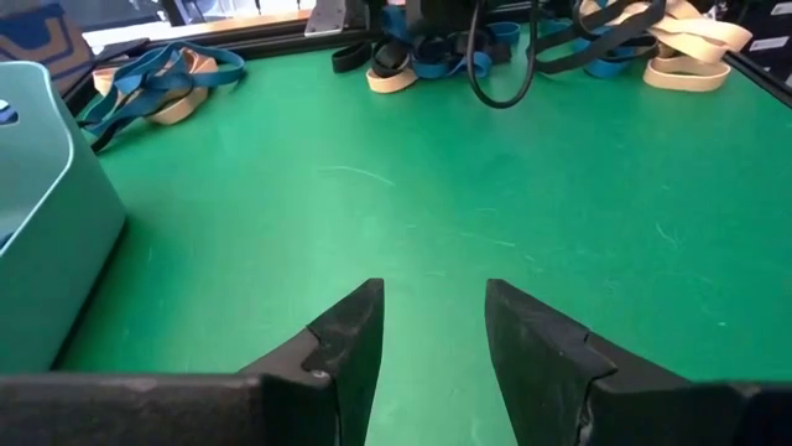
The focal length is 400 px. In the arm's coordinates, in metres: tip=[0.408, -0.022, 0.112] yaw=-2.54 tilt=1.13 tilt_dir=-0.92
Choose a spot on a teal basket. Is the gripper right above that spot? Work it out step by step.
Teal basket: at (62, 209)
Where the gripper would land: (450, 435)
Offset right in the picture: about -0.229 m
Offset up in the picture: about 0.119 m
Picture right, in the arm's axes = (cos(yaw), sin(yaw)) = (cos(-2.54), sin(-2.54)) = (-0.824, -0.566)
Picture up, in the arm's axes = (-sin(yaw), cos(yaw)) = (0.566, -0.824)
Move = offset right * picture right + offset up * picture up = -0.229 * (-0.824, -0.566) + 0.119 * (0.566, -0.824) = (0.256, 0.032) m
Target = tip + move = (0.408, -0.022) + (0.256, 0.032) = (0.664, 0.010) m
Length of the move = sqrt(0.256^2 + 0.032^2) = 0.258 m
Lined up (within 0.02 m)? 0.258 >= 0.02, so no
